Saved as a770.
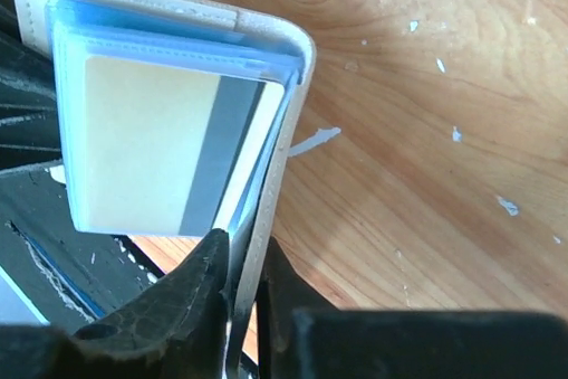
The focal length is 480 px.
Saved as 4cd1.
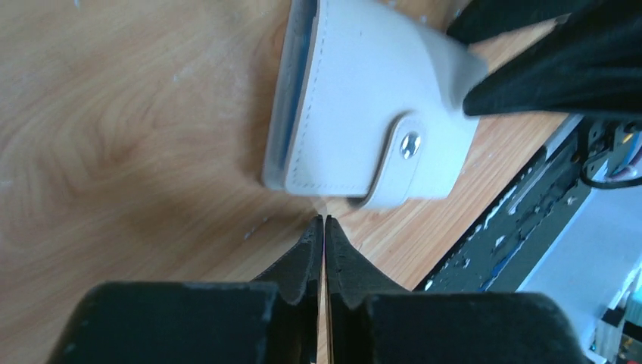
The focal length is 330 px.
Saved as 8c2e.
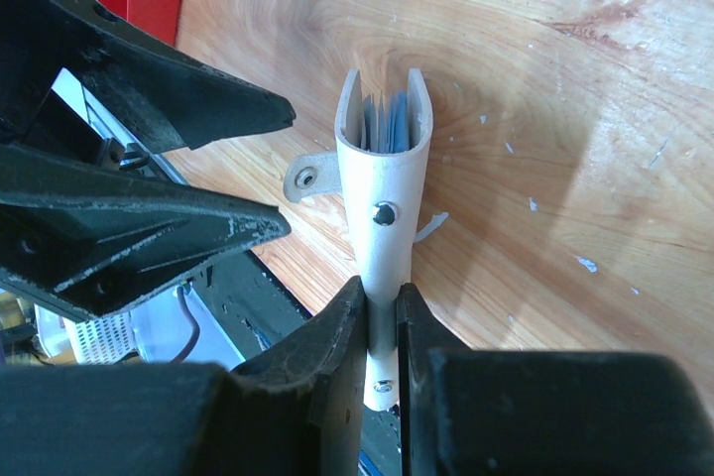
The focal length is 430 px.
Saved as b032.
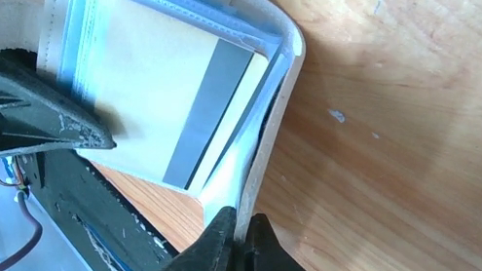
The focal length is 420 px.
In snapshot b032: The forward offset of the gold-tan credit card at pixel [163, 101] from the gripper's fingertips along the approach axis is 4.3 cm.
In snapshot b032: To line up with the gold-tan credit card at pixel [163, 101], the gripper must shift left.
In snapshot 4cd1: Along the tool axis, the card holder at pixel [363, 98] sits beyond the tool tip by 1.9 cm.
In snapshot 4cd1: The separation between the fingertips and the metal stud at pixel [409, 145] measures 5.1 cm.
